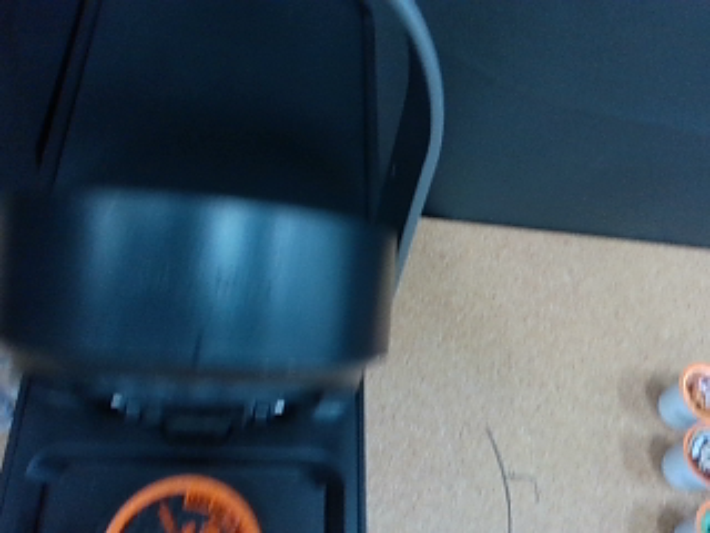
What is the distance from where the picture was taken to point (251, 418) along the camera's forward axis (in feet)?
0.79

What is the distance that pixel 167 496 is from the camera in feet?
0.72

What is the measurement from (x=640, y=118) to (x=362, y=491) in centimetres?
37.6

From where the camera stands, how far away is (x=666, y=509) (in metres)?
0.54

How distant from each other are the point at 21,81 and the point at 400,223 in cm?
15.3

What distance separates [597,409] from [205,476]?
42.6 centimetres

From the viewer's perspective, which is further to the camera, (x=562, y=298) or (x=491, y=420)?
(x=562, y=298)

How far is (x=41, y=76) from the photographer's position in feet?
0.82

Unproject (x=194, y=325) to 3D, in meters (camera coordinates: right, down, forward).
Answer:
(-0.036, 0.012, 0.142)

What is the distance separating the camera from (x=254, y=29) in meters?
0.28

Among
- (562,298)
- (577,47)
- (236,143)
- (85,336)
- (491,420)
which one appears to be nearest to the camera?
(85,336)

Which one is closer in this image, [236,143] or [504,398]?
[236,143]

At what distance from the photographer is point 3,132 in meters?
0.24

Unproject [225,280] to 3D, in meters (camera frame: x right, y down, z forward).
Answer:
(-0.030, 0.003, 0.144)

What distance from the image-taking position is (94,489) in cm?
22.7

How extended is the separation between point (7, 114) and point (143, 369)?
0.15 metres

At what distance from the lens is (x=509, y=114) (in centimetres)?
49.8

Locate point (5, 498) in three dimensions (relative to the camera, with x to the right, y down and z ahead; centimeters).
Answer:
(-11.2, 7.2, 21.1)

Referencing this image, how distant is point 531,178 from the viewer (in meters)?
0.57

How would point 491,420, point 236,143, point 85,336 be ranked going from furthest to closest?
1. point 491,420
2. point 236,143
3. point 85,336

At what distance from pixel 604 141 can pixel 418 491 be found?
30.0 cm

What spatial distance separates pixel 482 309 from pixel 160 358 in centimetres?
48.1

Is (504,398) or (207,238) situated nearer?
(207,238)
